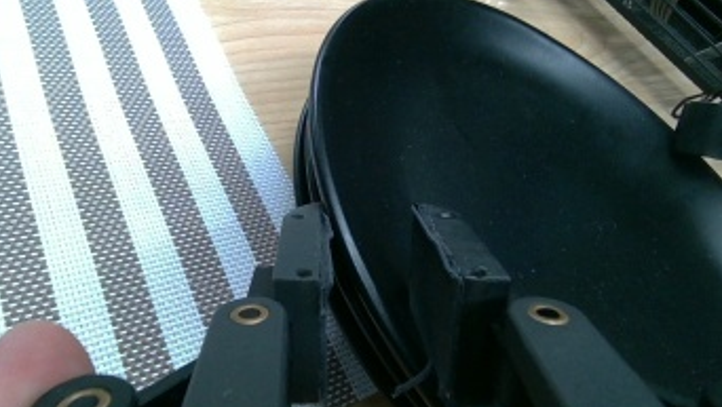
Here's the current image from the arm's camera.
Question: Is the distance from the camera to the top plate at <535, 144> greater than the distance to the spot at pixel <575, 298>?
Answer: Yes.

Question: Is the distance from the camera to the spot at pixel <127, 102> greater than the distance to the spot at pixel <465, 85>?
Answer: No.

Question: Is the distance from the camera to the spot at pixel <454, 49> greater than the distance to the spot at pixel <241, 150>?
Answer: Yes.

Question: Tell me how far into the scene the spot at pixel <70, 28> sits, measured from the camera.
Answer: About 16.8 centimetres.

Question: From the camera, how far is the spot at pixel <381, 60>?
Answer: About 18.4 centimetres.

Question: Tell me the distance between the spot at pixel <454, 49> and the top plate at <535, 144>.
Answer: About 5.8 centimetres.

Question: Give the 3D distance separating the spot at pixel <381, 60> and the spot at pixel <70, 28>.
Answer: About 12.0 centimetres.

